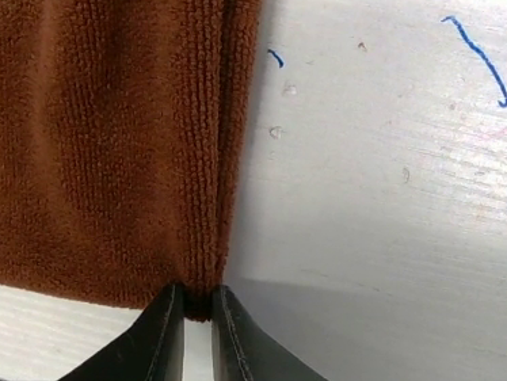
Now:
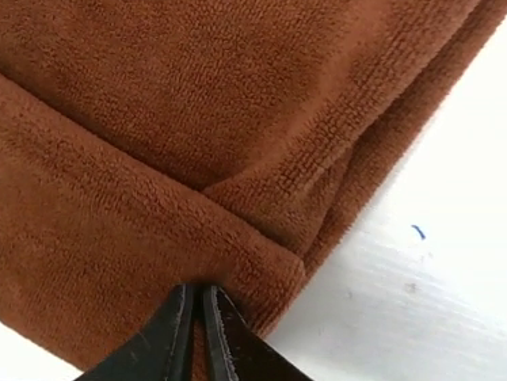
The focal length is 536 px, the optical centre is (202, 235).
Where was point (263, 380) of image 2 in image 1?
on the gripper
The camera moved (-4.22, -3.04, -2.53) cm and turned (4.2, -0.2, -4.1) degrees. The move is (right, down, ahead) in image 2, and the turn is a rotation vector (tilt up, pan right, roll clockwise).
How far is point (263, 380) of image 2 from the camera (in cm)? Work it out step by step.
In image 1: it moves with the camera, so can't triangulate
Depth ≈ 8.2 cm
